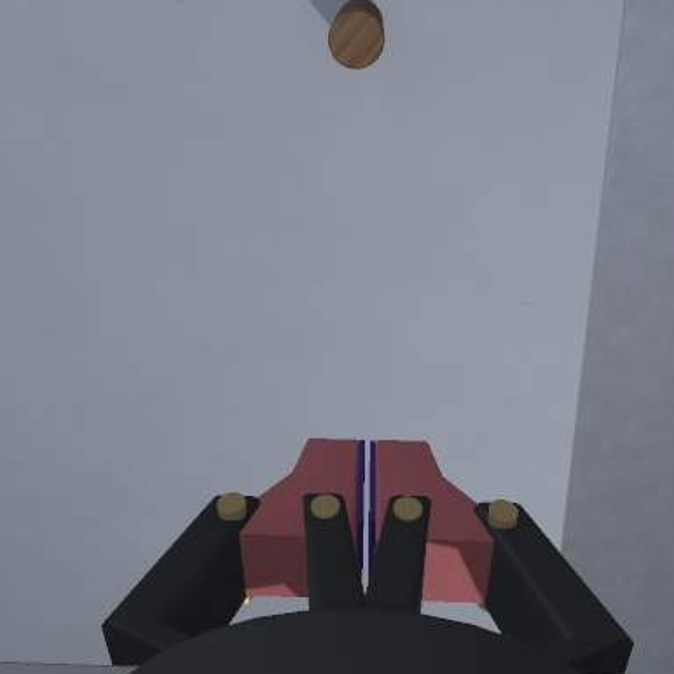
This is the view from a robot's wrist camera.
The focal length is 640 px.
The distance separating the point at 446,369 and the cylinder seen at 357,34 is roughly 28.5 centimeters.
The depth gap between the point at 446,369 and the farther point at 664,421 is 110.4 centimeters.
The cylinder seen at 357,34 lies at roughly 31.9 centimeters from the camera.
